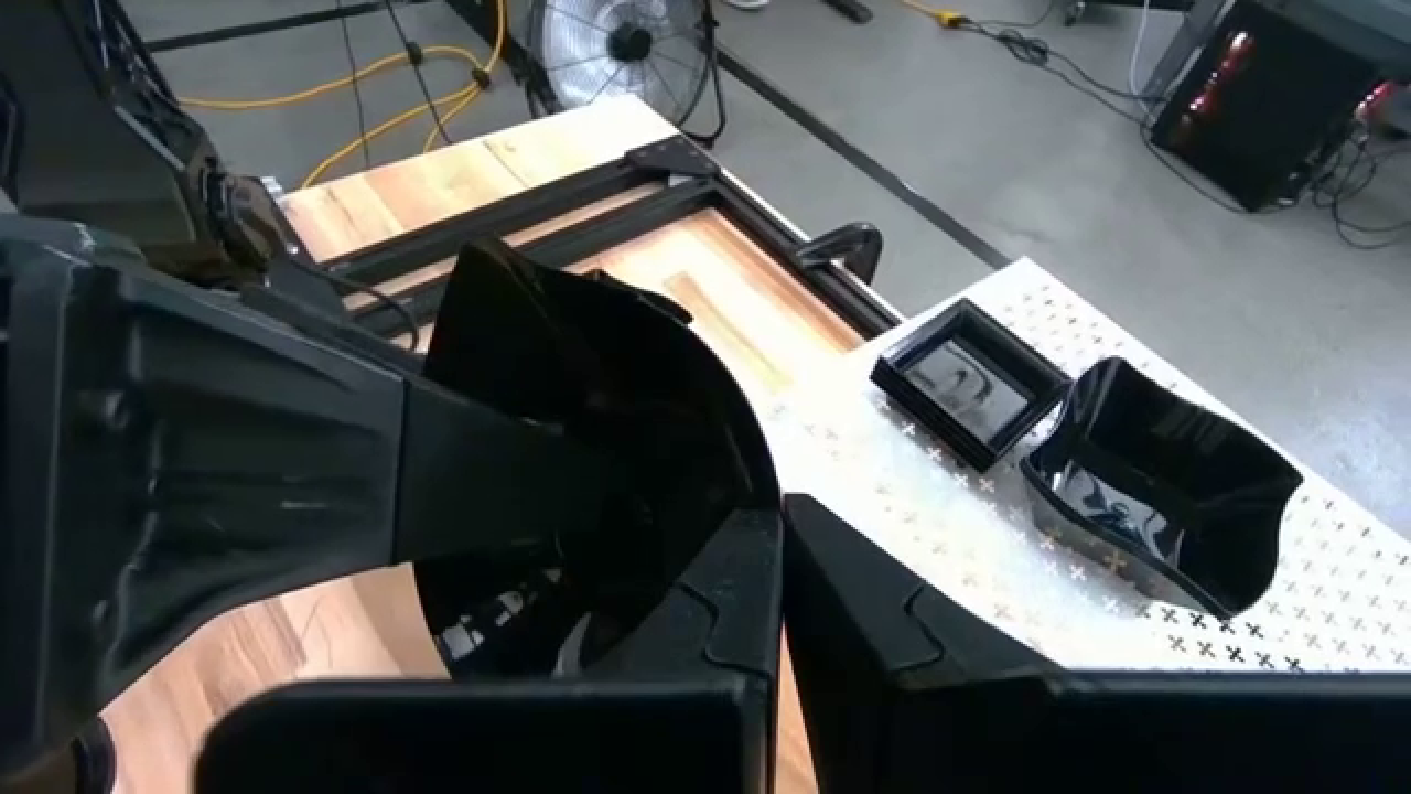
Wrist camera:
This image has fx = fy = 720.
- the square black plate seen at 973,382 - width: 65 mm.
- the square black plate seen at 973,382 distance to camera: 310 mm.
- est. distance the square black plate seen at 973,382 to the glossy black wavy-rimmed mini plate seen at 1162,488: 89 mm.
